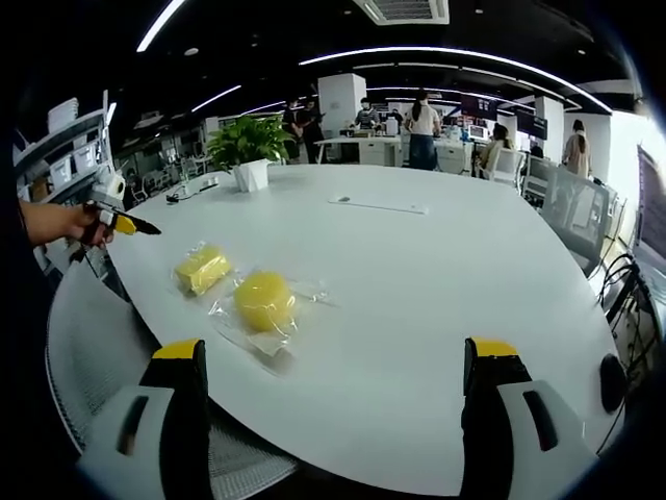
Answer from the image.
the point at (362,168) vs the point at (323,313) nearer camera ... point at (323,313)
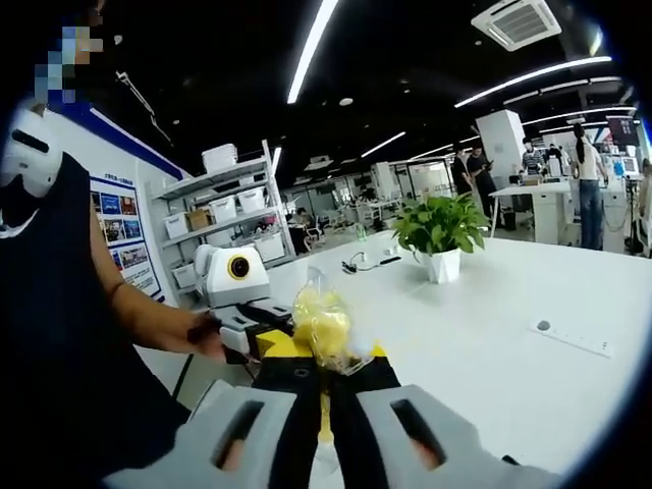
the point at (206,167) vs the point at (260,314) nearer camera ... point at (260,314)
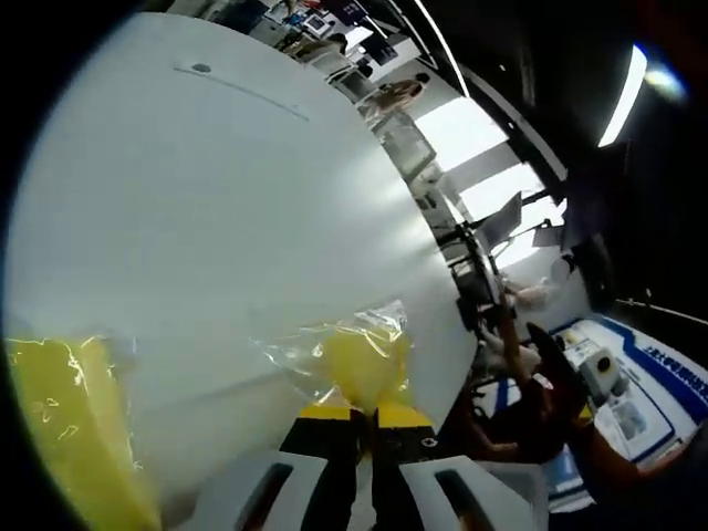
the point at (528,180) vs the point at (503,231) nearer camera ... point at (503,231)
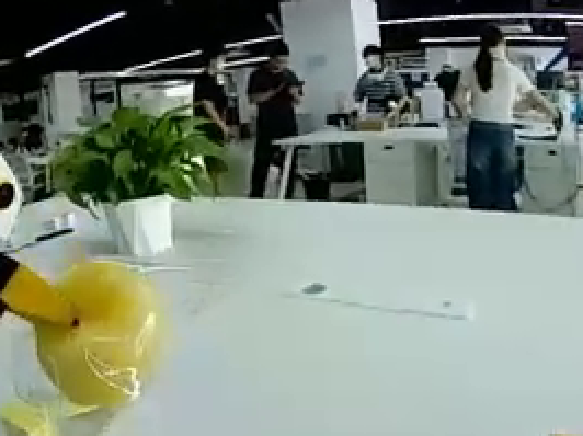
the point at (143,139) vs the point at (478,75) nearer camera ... point at (143,139)
